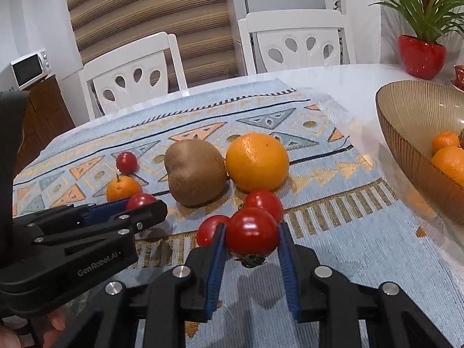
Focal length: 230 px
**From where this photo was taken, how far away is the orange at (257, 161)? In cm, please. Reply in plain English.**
The z-distance from the camera to the orange at (257, 161) is 18.6 centimeters.

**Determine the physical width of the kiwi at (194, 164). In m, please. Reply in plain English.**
The width of the kiwi at (194, 164) is 0.051 meters.

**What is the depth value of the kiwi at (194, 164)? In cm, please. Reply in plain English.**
The estimated depth of the kiwi at (194, 164) from the camera is 18.4 centimeters.

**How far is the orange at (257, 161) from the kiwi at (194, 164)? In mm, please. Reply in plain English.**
The Euclidean distance from the orange at (257, 161) to the kiwi at (194, 164) measures 52 millimeters.

